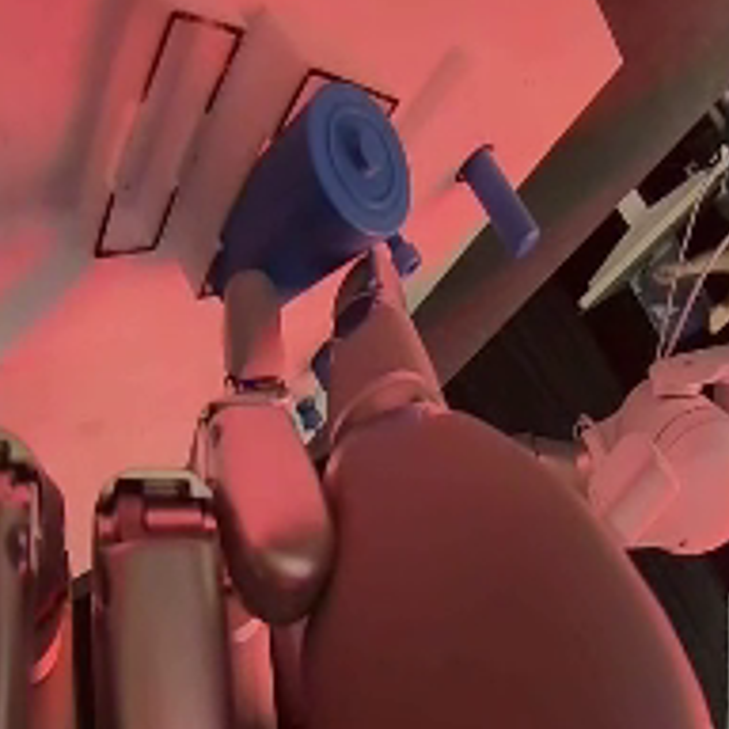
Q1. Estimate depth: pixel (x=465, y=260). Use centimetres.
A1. 39.1 cm

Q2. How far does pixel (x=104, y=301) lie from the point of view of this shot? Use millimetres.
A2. 148 mm

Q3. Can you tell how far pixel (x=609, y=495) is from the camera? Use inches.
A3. 11.6 in

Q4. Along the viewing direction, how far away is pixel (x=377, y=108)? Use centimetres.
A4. 12.4 cm

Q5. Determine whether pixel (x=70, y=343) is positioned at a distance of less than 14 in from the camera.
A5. Yes

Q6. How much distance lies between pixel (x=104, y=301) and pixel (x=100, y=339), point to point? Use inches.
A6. 0.7 in

